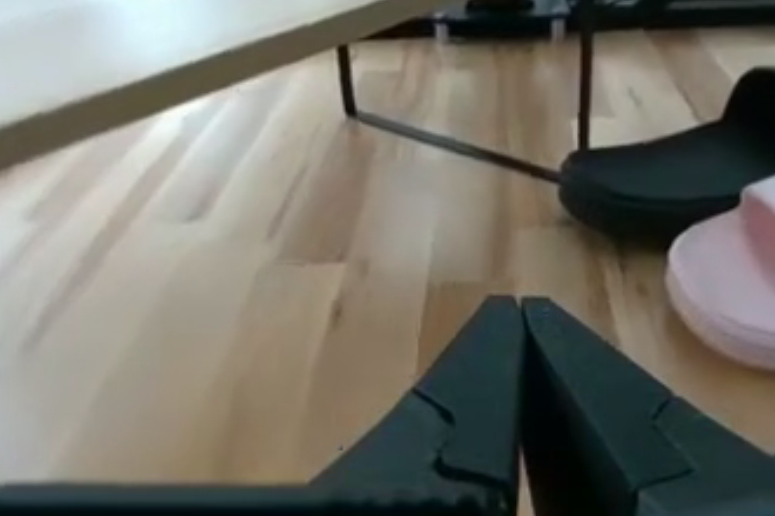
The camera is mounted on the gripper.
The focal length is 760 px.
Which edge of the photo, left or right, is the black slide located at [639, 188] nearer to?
right
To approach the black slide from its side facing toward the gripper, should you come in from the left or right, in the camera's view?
left
